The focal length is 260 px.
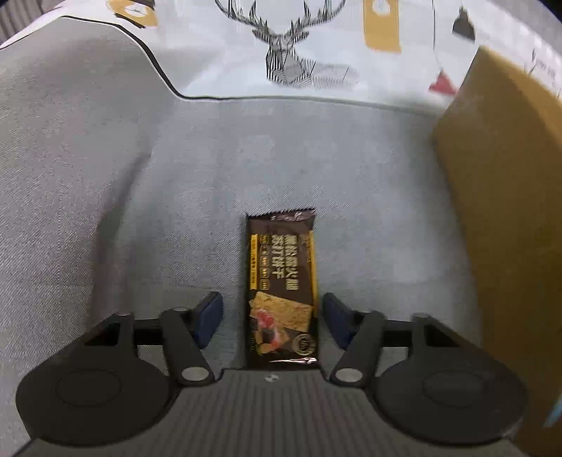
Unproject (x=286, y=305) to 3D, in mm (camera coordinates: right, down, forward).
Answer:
(7, 39, 143)

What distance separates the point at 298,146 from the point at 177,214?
12.5 centimetres

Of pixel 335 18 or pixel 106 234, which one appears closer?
pixel 106 234

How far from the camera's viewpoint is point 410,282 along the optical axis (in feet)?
0.598

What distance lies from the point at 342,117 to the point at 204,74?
17.0 cm

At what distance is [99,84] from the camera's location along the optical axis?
0.139 metres

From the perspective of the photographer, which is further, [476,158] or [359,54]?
[359,54]

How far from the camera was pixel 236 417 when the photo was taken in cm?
4.7

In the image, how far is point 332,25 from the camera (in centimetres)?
28.3

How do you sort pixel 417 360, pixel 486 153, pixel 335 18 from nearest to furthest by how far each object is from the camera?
pixel 417 360
pixel 486 153
pixel 335 18

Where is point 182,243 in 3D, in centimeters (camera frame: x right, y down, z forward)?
(-6.9, 0.5, 19.0)

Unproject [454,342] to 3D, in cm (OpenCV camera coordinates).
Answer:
(6.3, 3.7, 7.0)

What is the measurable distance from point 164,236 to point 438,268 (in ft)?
0.739

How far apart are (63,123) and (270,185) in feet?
0.557

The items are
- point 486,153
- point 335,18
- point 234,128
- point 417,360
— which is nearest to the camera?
point 417,360

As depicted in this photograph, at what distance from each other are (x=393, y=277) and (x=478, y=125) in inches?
6.49

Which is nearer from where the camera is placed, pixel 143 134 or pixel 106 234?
pixel 106 234

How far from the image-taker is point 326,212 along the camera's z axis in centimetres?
20.4

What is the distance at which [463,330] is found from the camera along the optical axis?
0.163 metres

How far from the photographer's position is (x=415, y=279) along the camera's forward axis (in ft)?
0.602

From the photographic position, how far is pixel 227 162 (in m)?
0.222

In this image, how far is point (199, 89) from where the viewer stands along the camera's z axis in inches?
10.10

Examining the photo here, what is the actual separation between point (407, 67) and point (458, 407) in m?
0.412
